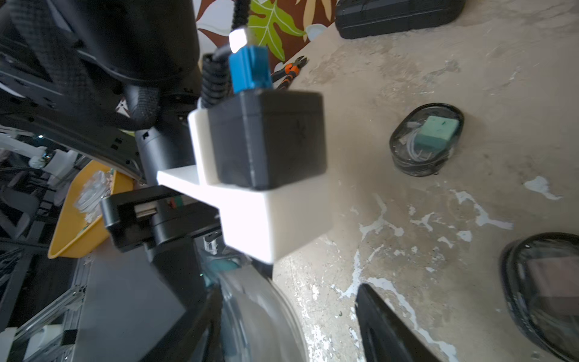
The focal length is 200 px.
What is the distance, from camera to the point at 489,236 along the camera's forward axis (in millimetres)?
245

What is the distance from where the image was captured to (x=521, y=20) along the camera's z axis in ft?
1.097

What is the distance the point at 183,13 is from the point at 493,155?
37.8 centimetres

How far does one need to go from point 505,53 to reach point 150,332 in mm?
795

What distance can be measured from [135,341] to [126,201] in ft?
1.647

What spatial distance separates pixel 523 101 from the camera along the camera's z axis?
286mm

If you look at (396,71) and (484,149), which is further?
(396,71)

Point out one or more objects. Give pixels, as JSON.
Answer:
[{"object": "clear pouch", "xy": [260, 313]}]

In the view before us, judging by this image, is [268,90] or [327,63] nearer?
[268,90]

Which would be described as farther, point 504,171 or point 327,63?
point 327,63

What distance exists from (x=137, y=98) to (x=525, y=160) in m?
0.418

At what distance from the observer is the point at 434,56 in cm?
38.0

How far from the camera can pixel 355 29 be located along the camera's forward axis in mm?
471

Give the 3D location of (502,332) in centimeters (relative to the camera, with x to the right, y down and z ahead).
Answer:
(22.3, 14.7, 21.0)

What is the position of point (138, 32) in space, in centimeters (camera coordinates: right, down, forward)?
(-6.7, -6.2, 9.1)

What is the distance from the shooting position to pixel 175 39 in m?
0.102

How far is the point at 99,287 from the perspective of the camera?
1.805 feet

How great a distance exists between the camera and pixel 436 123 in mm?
296
